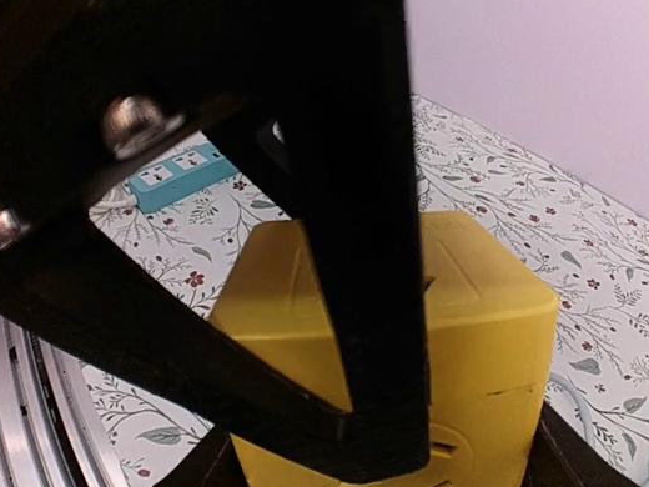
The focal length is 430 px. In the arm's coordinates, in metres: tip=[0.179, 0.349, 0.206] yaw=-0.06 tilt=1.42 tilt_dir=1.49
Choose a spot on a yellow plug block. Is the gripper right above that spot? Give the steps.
Yellow plug block: pixel (491, 312)
Going straight down, the gripper lands at: (388, 418)
Offset right in the image ≈ 0.009 m
Offset up in the image ≈ -0.006 m (as if seen from straight overhead; perspective puts the point's pixel above the landing spot)
Image right, in the arm's axes = (cos(yaw), sin(yaw)) = (cos(-0.06), sin(-0.06)) = (0.998, -0.060)
Image up, in the arm's axes = (-sin(yaw), cos(yaw)) = (0.060, 0.998)
Move = offset right * image right + offset up * image up = 0.009 * (0.998, -0.060) + (-0.006) * (0.060, 0.998) = (0.009, -0.007) m
Target = tip + move = (0.179, 0.349) + (0.009, -0.007) = (0.188, 0.342) m
Distance to move = sqrt(0.009^2 + (-0.007)^2) = 0.011 m
Lined up (within 0.02 m)? 0.011 < 0.02, so yes
